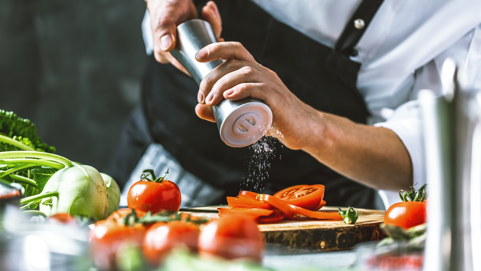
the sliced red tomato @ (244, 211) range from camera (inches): 24
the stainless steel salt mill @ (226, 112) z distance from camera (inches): 23
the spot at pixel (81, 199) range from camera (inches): 22
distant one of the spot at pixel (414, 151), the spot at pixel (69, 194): spot at pixel (414, 151)
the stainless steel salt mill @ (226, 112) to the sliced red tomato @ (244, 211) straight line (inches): 5
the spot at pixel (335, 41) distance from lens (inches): 35
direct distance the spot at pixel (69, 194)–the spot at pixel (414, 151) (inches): 22
